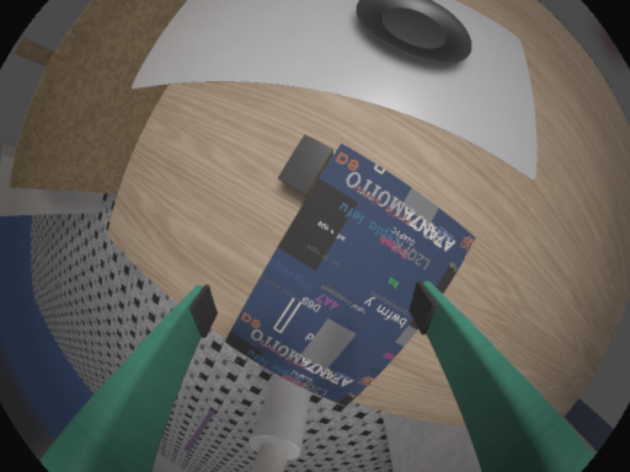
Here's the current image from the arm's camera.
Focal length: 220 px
For the fingers to line up with the book, the hand should shift 3.2 cm to the right.
Moving straight along its axis, the tool tip reaches the level of the surface at [179, 150] after 18.7 cm.
The left-right offset of the block with respect to the end effector is 0.6 cm to the left.
Right now, the plate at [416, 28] is 36.5 cm from the gripper tips.
In the wrist camera frame, the gripper points at the block by going up.
To be in line with the surface at [305, 341], the fingertips should slide 0.8 cm to the left.
